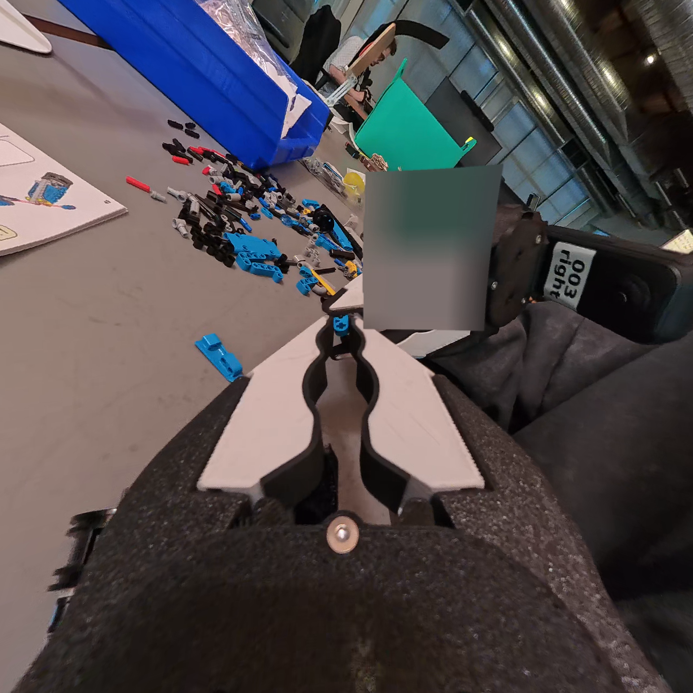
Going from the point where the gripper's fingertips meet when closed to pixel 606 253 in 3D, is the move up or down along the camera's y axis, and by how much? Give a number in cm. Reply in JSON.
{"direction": "up", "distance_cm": 3.7}

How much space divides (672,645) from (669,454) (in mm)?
126

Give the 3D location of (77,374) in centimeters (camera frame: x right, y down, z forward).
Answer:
(-13.0, 1.3, 14.0)

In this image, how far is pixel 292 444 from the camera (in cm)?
7.2

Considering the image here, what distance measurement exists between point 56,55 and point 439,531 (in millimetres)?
473

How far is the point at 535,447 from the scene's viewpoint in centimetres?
30.3

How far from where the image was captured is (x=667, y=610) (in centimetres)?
19.2

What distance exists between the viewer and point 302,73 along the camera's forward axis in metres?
2.422

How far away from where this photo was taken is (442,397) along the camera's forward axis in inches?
3.41

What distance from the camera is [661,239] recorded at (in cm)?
443.7

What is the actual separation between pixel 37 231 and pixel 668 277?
325mm

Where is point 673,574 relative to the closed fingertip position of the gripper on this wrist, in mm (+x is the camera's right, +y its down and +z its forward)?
(225, 172, 48)

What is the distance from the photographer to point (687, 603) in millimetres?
189

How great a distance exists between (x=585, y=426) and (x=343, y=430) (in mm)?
240

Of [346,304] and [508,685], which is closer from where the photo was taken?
[508,685]

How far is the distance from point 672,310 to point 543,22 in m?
5.768

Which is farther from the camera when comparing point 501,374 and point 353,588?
point 501,374

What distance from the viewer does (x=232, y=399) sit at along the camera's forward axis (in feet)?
0.280

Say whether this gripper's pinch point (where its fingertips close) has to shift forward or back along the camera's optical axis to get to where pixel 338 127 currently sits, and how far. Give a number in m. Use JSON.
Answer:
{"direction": "forward", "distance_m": 0.996}

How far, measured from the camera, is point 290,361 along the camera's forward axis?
0.101 meters

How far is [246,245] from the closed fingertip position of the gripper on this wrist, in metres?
0.178

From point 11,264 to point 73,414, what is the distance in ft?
0.295

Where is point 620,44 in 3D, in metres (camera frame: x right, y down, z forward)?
(3.149, -3.473, 3.344)

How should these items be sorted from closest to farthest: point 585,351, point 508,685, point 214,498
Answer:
point 508,685, point 214,498, point 585,351

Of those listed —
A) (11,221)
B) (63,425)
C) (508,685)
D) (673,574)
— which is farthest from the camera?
(673,574)

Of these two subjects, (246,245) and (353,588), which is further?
(246,245)

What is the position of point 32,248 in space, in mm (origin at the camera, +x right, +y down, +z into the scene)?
(-173, -54, 160)
